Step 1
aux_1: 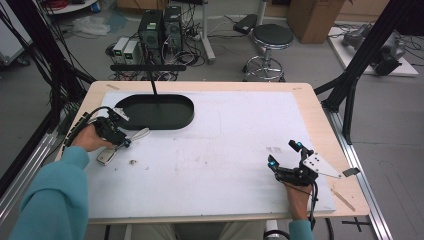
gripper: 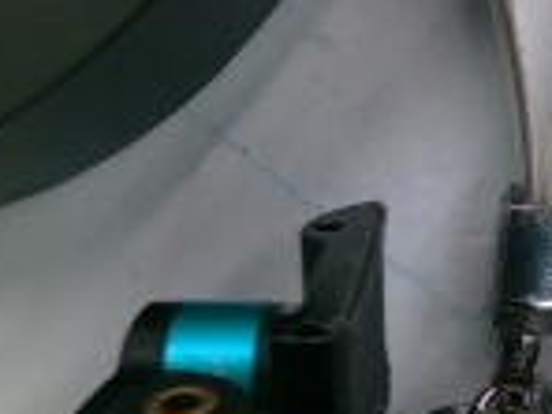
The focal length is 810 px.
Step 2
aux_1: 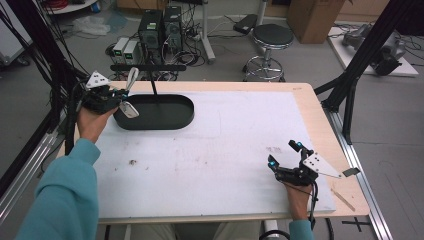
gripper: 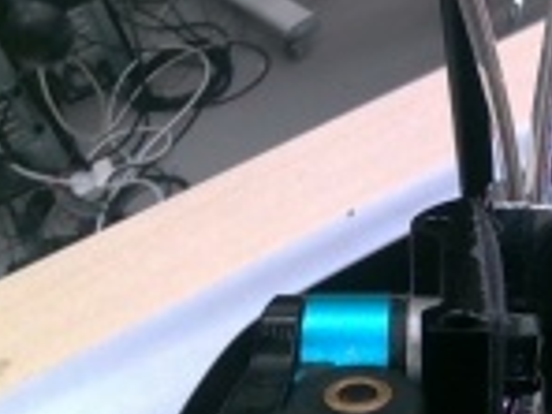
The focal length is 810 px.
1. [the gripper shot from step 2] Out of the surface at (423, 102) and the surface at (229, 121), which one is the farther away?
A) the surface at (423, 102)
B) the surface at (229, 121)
B
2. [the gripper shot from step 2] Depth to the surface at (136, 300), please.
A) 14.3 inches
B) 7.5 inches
A
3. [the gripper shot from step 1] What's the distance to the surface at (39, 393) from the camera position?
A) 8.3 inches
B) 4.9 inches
B
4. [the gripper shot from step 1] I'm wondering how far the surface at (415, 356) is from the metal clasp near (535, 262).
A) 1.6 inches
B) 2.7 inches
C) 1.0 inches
C
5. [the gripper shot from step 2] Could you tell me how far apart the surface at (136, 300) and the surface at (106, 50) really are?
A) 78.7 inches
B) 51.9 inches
B
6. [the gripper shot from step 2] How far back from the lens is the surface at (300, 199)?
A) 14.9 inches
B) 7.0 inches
A
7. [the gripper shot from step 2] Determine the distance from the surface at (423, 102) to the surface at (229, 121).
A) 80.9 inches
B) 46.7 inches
B
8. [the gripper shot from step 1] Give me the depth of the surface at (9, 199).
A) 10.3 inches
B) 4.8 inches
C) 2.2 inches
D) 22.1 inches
B
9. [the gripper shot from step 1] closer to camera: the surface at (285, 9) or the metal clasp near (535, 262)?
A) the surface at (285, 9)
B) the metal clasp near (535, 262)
B
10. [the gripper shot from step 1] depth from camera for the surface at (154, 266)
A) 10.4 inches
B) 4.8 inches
B
